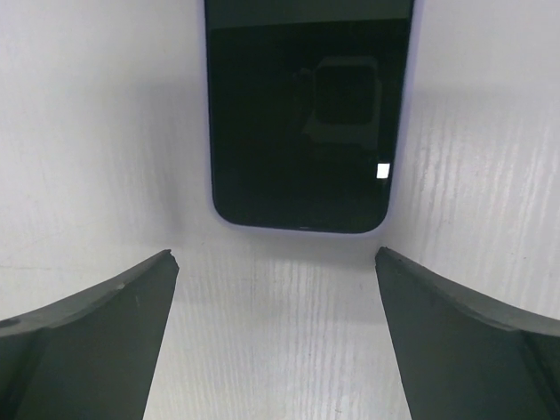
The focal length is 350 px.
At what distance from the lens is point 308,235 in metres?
0.15

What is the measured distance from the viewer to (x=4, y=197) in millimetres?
166

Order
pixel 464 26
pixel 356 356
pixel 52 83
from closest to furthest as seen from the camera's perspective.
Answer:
1. pixel 464 26
2. pixel 52 83
3. pixel 356 356

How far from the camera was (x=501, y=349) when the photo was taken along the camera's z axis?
0.07 metres

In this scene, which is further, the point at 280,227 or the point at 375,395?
the point at 375,395

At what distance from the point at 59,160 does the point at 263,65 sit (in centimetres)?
10.4

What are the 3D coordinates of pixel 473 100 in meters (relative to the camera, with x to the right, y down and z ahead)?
(0.071, -0.040, 0.127)

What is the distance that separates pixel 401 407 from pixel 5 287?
0.22m

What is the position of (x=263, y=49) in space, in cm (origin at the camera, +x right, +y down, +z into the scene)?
(-0.6, -5.6, 12.2)

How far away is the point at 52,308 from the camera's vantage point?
0.09m

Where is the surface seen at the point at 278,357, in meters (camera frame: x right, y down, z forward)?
(-0.001, 0.076, 0.177)

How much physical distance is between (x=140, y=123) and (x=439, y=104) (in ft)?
0.39

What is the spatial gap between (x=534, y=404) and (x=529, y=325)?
0.57 inches

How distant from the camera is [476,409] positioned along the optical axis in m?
0.07

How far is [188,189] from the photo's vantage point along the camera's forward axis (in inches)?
6.02

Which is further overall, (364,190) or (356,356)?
(356,356)

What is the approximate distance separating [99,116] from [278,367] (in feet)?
0.49

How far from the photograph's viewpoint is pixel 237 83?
127 millimetres

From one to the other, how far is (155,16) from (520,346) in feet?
0.49

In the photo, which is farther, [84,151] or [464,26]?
[84,151]

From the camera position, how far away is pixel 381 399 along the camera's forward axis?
17.9 centimetres

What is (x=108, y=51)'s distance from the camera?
13.8cm

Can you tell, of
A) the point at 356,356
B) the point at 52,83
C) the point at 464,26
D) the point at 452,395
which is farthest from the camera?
the point at 356,356
